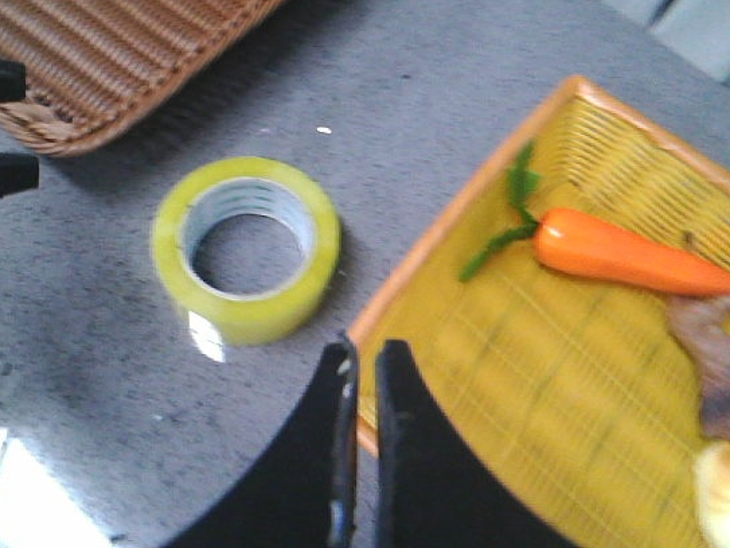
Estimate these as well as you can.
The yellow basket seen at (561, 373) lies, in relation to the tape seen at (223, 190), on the right side of it in the image.
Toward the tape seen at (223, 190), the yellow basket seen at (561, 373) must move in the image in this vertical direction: up.
